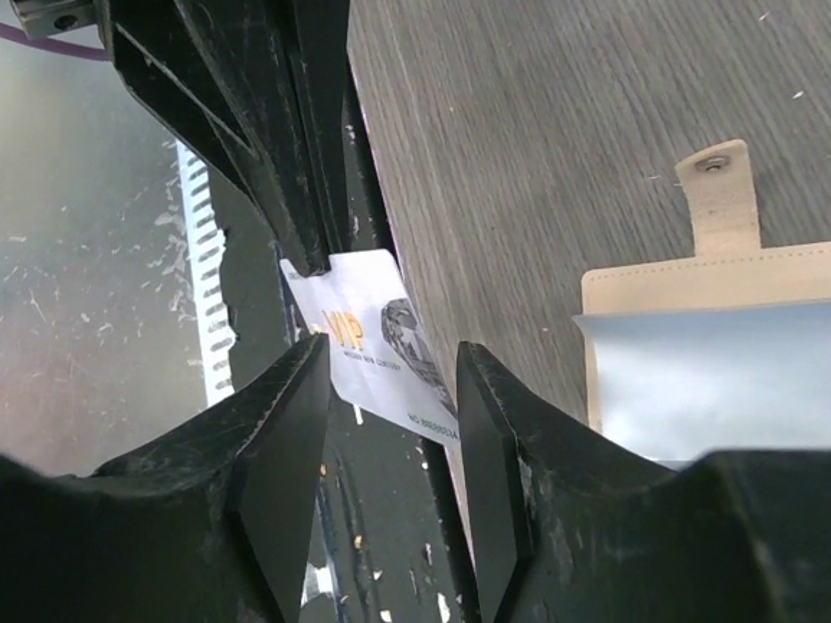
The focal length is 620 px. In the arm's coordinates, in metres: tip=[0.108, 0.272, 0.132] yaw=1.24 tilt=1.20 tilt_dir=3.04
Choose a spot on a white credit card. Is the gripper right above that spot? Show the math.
White credit card: at (352, 299)
Spot straight below the gripper: (393, 351)
Error right in the picture ≈ -0.014 m
Error up in the picture ≈ 0.015 m
Picture right, in the arm's axes = (cos(yaw), sin(yaw)) = (cos(1.24), sin(1.24)) = (0.325, 0.946)
Picture up, in the arm's axes = (-sin(yaw), cos(yaw)) = (-0.946, 0.325)
Move = error right × picture right + error up × picture up = -0.014 × (0.325, 0.946) + 0.015 × (-0.946, 0.325) = (-0.019, -0.008) m
New position = tip + move = (0.108, 0.272) + (-0.019, -0.008) = (0.089, 0.264) m
Distance to move = √((-0.019)² + (-0.008)²) = 0.021 m
Lined up (within 0.02 m)? 0.021 ≥ 0.02, so no
